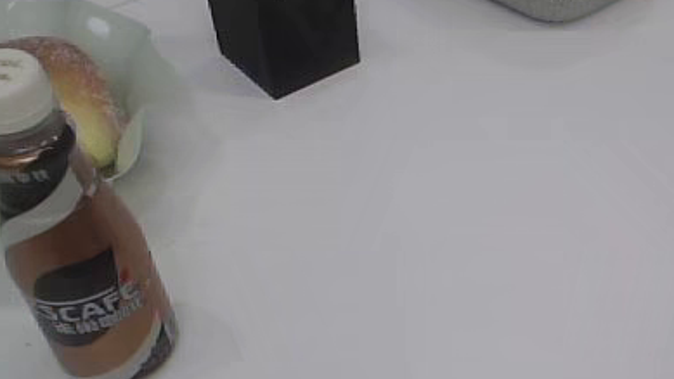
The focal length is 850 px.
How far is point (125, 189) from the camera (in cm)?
51.5
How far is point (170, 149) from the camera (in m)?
0.538
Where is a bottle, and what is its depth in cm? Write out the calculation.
Position in the image: (80, 265)
Edges: (3, 247), (110, 187)
Apparent size = sqrt((110 - 3)^2 + (247 - 187)^2) = 123 px
True size ≈ 4.9 cm
Distance = focal length * true size / apparent size = 850 * 4.9 / 123 = 33.9 cm
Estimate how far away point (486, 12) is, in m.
0.644
